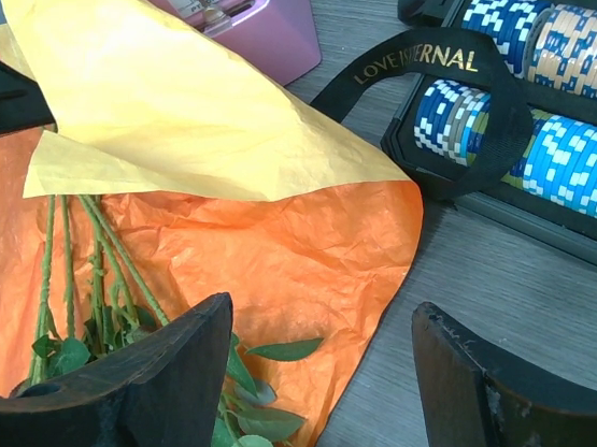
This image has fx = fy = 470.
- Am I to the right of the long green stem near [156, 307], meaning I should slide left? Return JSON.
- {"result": true}
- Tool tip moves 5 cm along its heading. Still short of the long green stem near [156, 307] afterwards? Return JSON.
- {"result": true}
